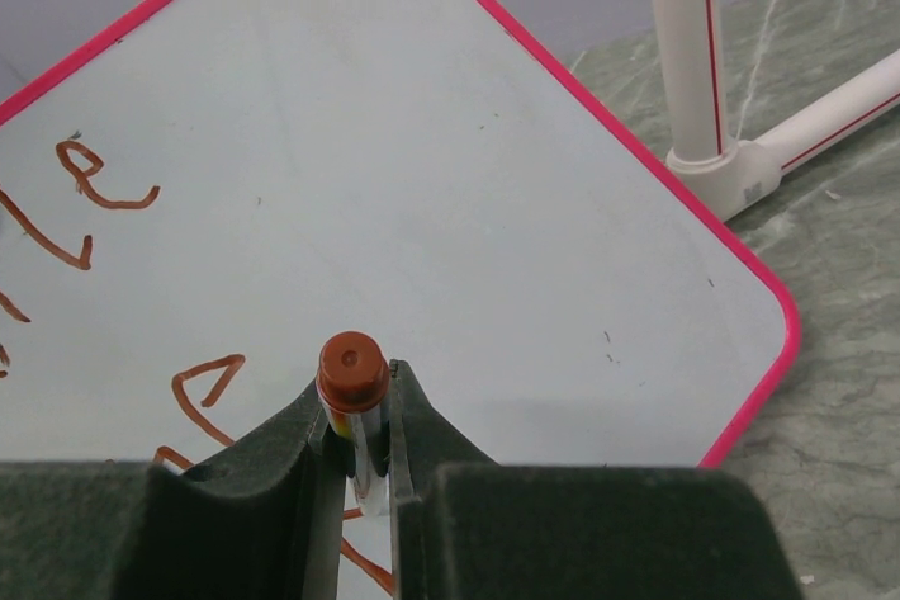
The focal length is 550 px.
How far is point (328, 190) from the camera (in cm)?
20.8
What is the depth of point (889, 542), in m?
0.188
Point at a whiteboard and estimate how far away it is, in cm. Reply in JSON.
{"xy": [375, 178], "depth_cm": 21.2}
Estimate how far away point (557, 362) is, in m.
0.206
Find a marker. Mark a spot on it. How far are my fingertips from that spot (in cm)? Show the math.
Where the fingertips would meet: pixel (370, 371), depth ~ 14.9 cm
Marker: pixel (353, 367), depth ~ 9.2 cm
Ahead = object depth - fingertip depth = 9.2 - 14.9 = -5.7 cm
Right of the fingertips ~ -0.1 cm
Down from the fingertips ~ -0.8 cm
Total distance = sqrt(ahead**2 + right**2 + down**2) = sqrt((-5.7)**2 + (-0.1)**2 + (-0.8)**2) = 5.8 cm
